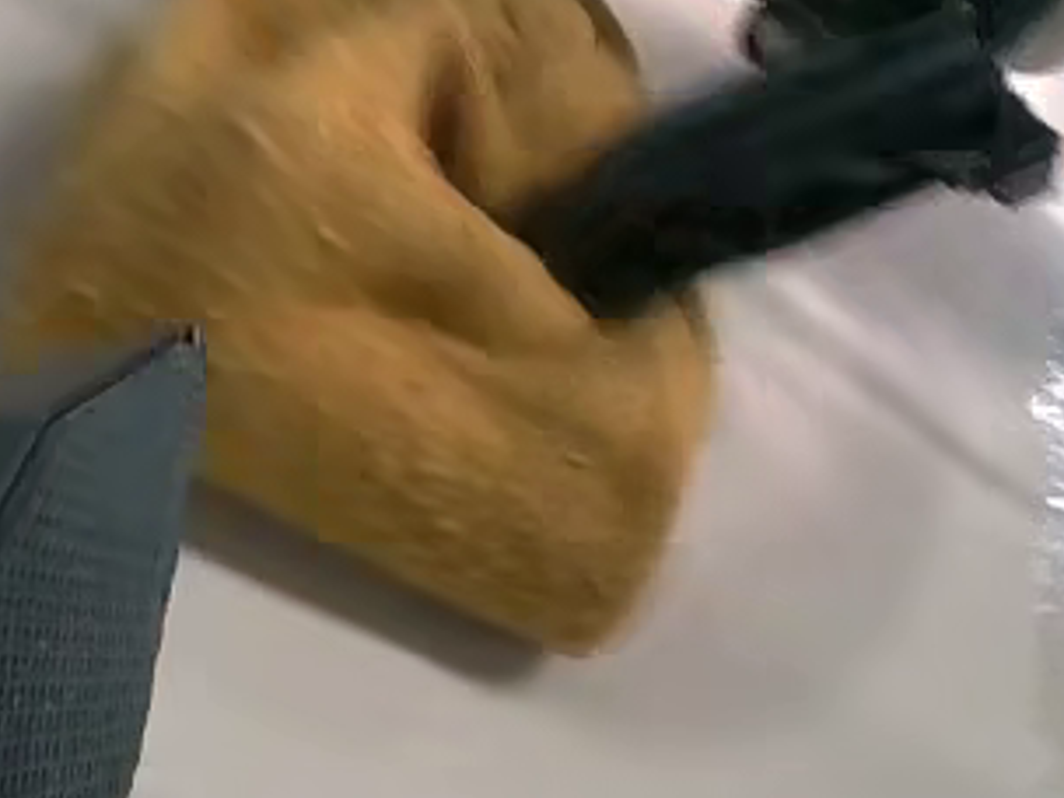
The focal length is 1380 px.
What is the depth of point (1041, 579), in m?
0.23
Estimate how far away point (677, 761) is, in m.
0.17
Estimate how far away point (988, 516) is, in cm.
23.4
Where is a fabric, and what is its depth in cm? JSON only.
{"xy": [369, 71], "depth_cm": 16.2}
